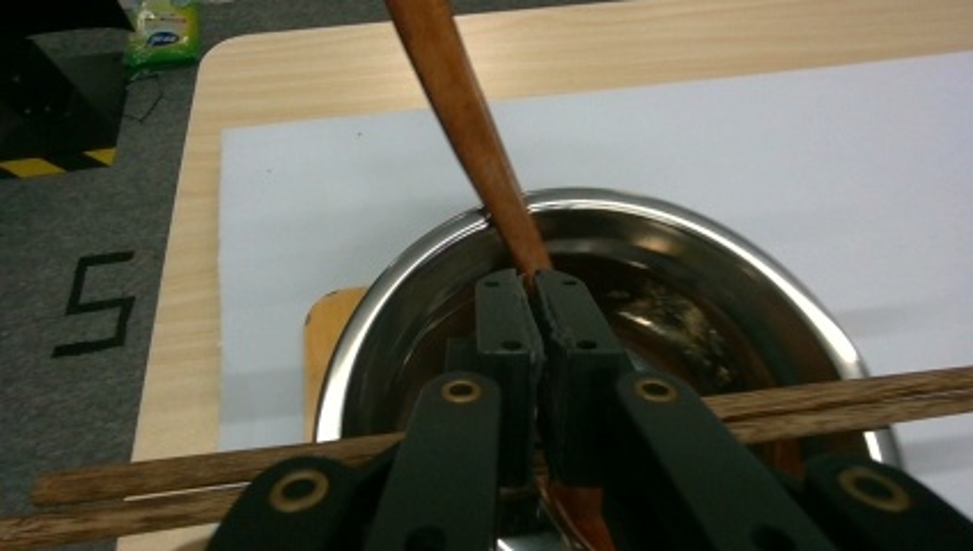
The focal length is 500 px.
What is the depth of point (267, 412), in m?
0.17
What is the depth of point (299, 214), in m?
0.20
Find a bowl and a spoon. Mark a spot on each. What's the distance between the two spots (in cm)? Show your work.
Bowl: pixel (735, 246), depth ≈ 14.0 cm
Spoon: pixel (471, 127), depth ≈ 12.6 cm
Offset across the image ≈ 8.0 cm
Depth offset = 14.0 − 12.6 = 1.4 cm
Distance = √(offset across the image² + depth offset²) = √(8.0² + 1.4²) = 8.1 cm
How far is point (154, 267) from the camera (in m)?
0.93
